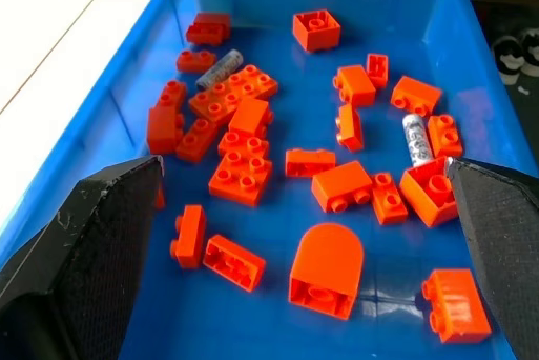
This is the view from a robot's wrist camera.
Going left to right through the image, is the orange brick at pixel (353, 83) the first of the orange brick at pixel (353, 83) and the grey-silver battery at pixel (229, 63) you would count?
no
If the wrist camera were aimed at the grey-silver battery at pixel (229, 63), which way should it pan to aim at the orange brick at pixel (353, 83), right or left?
right
